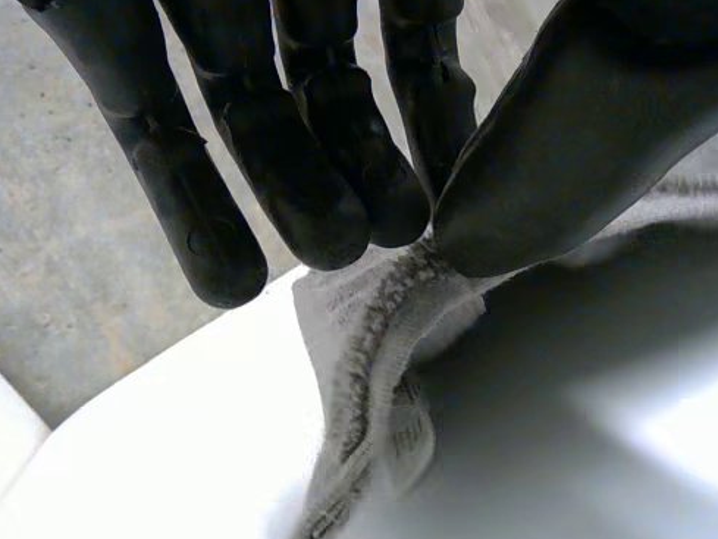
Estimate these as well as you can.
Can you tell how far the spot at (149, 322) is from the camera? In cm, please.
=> 55.8 centimeters
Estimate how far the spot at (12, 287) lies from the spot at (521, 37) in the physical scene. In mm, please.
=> 549 millimeters
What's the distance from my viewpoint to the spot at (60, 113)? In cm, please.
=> 51.9 centimeters
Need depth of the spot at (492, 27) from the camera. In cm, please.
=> 59.5 centimeters
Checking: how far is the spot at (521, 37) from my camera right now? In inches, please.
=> 23.8 inches
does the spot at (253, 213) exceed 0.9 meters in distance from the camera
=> no
